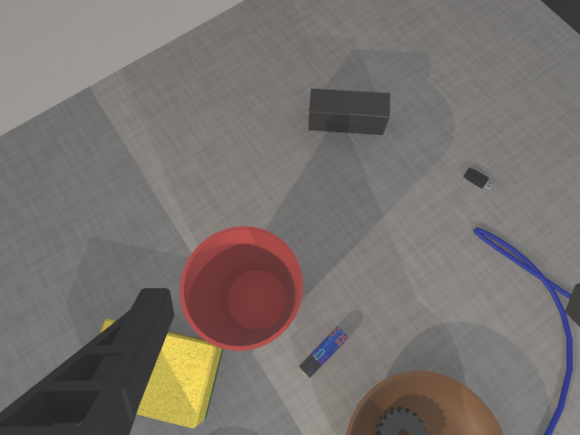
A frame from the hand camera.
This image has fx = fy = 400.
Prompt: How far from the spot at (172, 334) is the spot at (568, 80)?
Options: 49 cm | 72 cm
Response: 49 cm

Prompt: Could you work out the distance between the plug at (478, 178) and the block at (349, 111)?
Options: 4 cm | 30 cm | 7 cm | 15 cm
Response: 15 cm

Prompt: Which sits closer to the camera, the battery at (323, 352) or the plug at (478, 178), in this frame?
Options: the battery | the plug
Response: the battery

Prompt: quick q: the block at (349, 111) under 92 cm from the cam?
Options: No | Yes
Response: Yes

